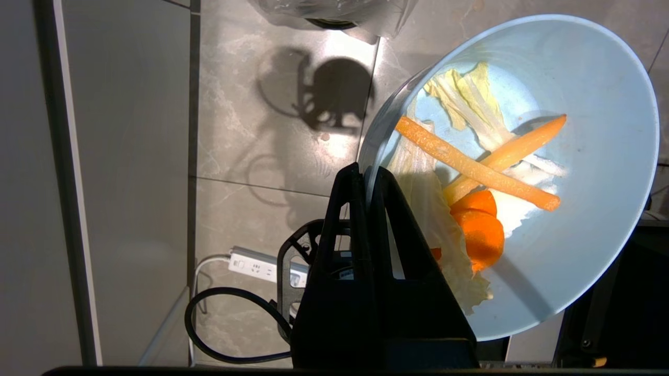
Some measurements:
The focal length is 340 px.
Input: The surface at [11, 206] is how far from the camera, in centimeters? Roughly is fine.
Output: 29 cm
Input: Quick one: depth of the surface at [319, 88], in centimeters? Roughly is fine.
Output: 74 cm
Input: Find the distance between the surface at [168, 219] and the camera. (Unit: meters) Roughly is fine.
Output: 0.64 m
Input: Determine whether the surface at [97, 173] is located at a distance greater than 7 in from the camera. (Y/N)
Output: Y
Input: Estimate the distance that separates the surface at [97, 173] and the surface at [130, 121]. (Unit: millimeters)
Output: 91 mm
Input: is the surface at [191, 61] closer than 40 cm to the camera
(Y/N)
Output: N
